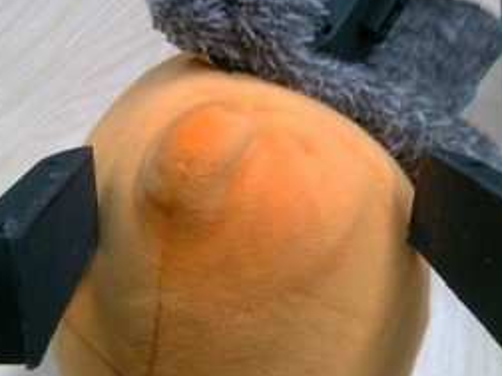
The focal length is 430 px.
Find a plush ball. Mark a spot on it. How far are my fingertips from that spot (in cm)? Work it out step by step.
Where the fingertips would meet: at (253, 172), depth ≈ 11.4 cm
Plush ball: at (255, 279), depth ≈ 8.1 cm
Forward = object depth - fingertip depth = 8.1 - 11.4 = -3.3 cm
Right of the fingertips ≈ -0.2 cm
Down from the fingertips ≈ 1.8 cm
Straight-line distance = sqrt(forward^2 + right^2 + down^2) = sqrt((-3.3)^2 + (-0.2)^2 + 1.8^2) = 3.8 cm
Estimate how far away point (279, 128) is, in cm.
10.2
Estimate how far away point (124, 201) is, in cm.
9.0
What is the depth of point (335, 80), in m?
0.117
